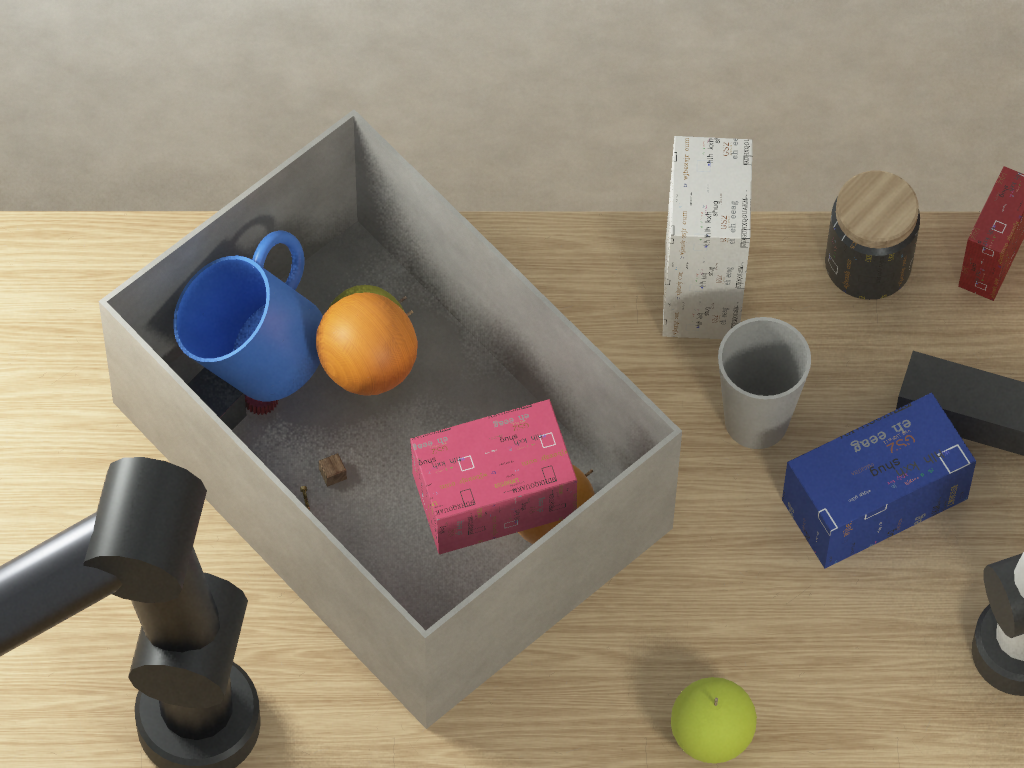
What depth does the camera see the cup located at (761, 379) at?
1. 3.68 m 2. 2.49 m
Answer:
1
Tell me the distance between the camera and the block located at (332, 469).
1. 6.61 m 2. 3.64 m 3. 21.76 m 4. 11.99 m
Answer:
2
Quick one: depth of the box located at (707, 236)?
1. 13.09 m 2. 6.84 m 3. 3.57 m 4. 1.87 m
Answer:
3
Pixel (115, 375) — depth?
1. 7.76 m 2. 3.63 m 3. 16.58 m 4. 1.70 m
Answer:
2
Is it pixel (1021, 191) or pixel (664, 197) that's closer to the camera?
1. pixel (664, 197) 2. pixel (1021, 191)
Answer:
2
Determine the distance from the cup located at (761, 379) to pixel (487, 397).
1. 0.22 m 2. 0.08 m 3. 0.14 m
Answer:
1
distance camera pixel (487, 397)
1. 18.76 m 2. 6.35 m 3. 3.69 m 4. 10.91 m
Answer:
3
